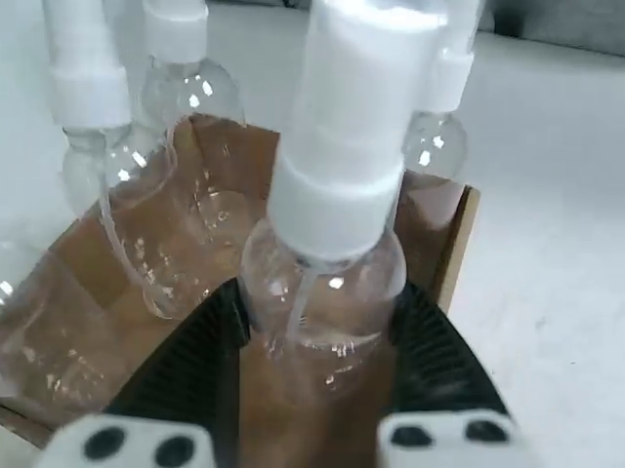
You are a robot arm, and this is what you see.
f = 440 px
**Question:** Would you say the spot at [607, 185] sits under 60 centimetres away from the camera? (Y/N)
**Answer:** Y

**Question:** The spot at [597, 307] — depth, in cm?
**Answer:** Somewhere near 22.5 centimetres.

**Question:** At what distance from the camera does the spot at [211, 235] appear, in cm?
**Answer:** The camera is 25.4 centimetres from the spot at [211, 235].

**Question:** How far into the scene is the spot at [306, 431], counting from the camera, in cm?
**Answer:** Roughly 19.0 centimetres from the viewpoint.

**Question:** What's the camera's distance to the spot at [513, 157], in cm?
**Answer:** Its depth is about 29.6 centimetres.

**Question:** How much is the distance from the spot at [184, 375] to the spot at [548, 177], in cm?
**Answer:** 26.9 centimetres or so.

